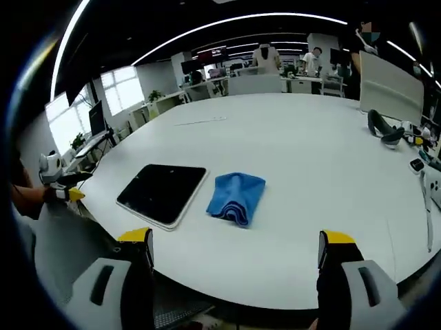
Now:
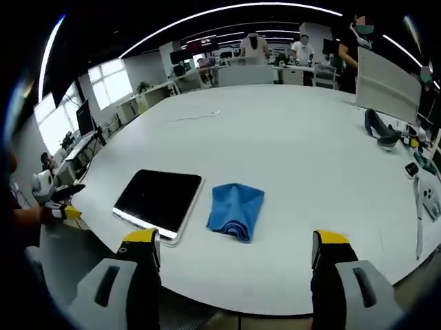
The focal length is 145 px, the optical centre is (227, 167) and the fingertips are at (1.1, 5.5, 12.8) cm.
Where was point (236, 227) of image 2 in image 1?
[234, 208]
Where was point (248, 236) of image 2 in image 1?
[247, 220]
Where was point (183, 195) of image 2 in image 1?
[186, 186]
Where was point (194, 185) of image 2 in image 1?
[198, 177]
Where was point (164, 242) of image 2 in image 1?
[163, 226]
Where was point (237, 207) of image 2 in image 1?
[237, 194]
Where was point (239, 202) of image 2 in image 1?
[240, 189]
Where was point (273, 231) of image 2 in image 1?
[274, 219]
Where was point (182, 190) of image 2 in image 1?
[186, 182]
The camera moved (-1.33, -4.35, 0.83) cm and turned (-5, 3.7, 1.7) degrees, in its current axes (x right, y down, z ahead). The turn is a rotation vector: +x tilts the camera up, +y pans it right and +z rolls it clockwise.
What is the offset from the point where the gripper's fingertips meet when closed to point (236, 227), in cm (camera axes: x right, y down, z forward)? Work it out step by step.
In image 1: (234, 208)
Lens distortion: small
With the camera's turn undone = (234, 208) rotated by (5, -3.7, -1.7) degrees = (226, 195)
Parallax in y = 195 - 227 = -32 px
Pixels from centre = 195 - 167 = 28 px
Depth = (focal length * move down - pixels from centre * move ahead) / parallax = (145 * (-4.35) - 28 * 0.83) / (-32) = (-630.75 - 23.24) / (-32) = -653.99 / (-32) = 20.4 cm
Right of the camera ~ 1.2 cm
Down from the camera ~ 9.0 cm
Offset = (right, down, depth) - fingertips = (1.2, 9.0, 20.4) - (1.1, 5.5, 12.8) = (0.1, 3.5, 7.6) cm
Would the fingertips close on that exact spot? no
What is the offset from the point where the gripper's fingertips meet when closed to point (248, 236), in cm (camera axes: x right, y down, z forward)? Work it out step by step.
In image 1: (247, 220)
Lens distortion: too large to triangulate
Depth by eye ~ 19.8 cm
Right of the camera ~ 3.1 cm
Down from the camera ~ 10.5 cm
Offset = (right, down, depth) - fingertips = (3.1, 10.5, 19.8) - (1.1, 5.5, 12.8) = (2.0, 5.0, 7.0) cm
Would the fingertips close on that exact spot? no
